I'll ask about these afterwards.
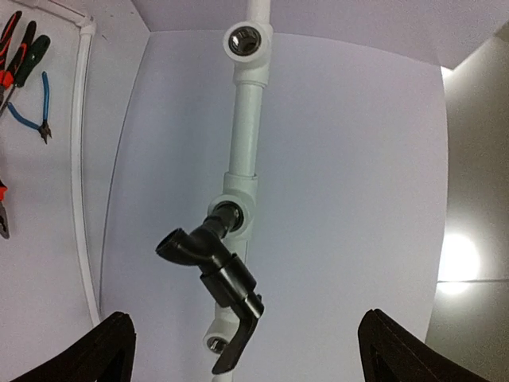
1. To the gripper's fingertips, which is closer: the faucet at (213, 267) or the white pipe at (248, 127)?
The faucet
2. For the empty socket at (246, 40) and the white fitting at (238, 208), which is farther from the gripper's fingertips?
The empty socket
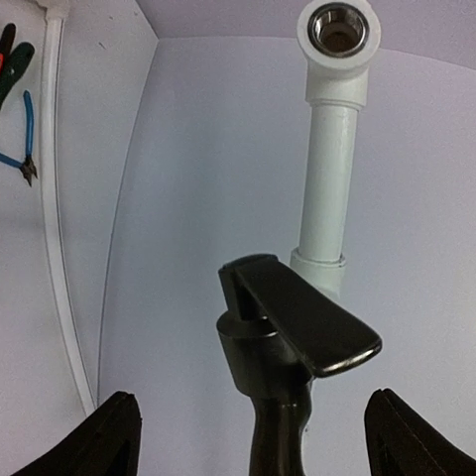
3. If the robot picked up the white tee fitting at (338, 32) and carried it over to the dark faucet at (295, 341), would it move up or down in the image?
Down
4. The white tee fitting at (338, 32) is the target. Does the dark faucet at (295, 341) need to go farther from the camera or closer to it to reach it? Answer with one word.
Farther
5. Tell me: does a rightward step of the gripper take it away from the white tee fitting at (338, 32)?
No
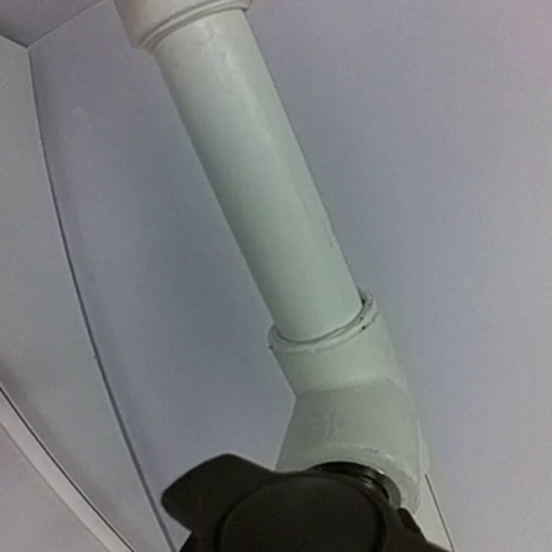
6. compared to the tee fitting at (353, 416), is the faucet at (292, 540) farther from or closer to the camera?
Closer
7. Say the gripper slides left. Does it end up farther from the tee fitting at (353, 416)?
Yes
